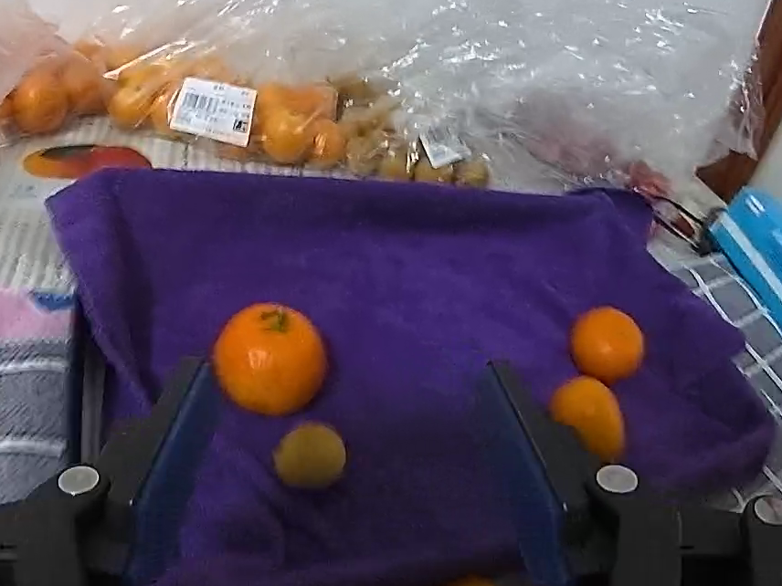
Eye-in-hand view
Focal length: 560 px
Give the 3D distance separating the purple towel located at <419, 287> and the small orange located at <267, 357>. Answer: 12 centimeters.
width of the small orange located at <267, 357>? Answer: 4 centimeters.
